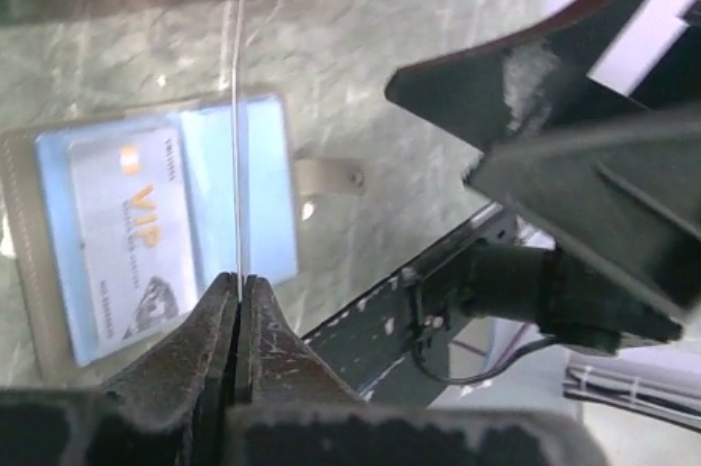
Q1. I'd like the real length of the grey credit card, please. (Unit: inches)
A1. 3.4

